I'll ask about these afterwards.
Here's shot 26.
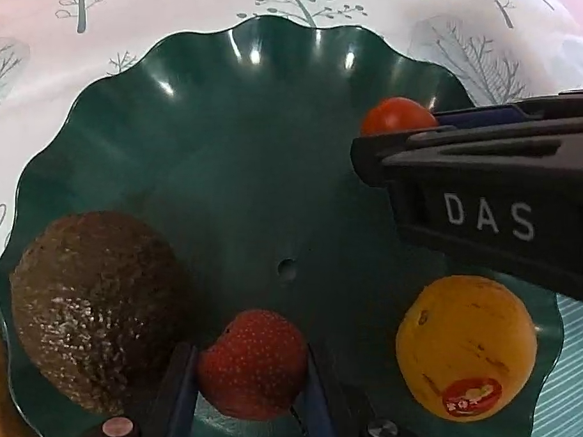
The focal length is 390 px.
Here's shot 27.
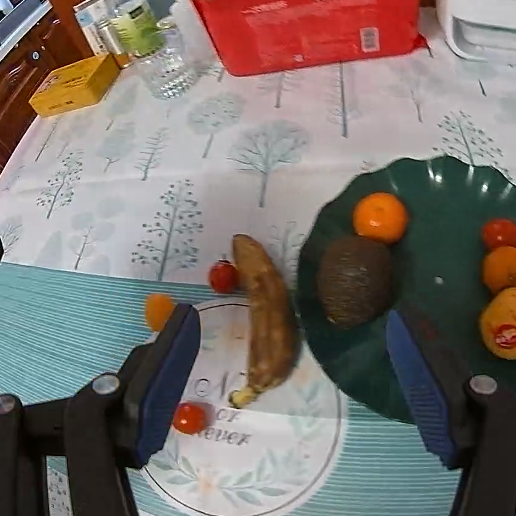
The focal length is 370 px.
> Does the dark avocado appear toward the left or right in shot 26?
left
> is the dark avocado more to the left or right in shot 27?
right
